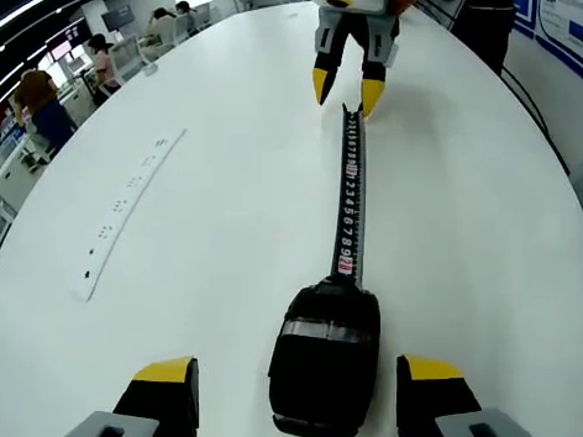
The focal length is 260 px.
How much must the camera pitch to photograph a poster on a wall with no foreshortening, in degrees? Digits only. 52
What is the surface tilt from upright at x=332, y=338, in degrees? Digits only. 84
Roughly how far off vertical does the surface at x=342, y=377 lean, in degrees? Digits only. 73
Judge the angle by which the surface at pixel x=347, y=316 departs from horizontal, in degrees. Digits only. 27
